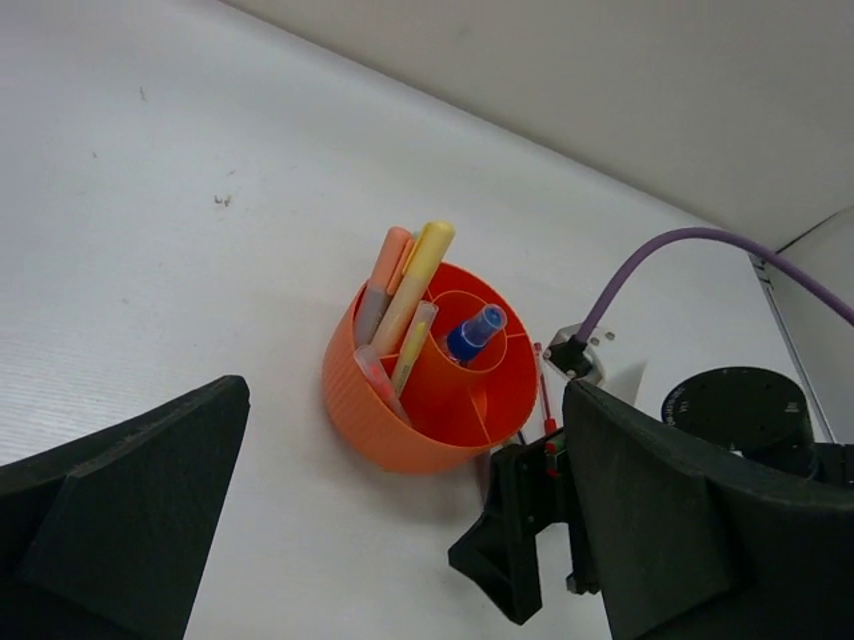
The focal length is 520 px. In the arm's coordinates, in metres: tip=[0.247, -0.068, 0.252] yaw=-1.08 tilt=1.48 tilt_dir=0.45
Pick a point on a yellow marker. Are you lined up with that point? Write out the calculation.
Yellow marker: pixel (424, 314)
Going straight down, the gripper lands at: (245, 542)
Gap right in the picture ~ 0.062 m
Gap up in the picture ~ 0.116 m
Picture right, in the arm's axes = (cos(yaw), sin(yaw)) = (cos(-1.08), sin(-1.08)) = (0.471, -0.882)
Picture up, in the arm's axes = (-sin(yaw), cos(yaw)) = (0.882, 0.471)
Move = gap right * picture right + gap up * picture up = 0.062 * (0.471, -0.882) + 0.116 * (0.882, 0.471) = (0.132, 0.000) m
New position = tip + move = (0.247, -0.068) + (0.132, 0.000) = (0.379, -0.068) m
Length of the move = sqrt(0.132**2 + 0.000**2) = 0.132 m
Lined up (within 0.02 m)? 0.132 >= 0.02, so no
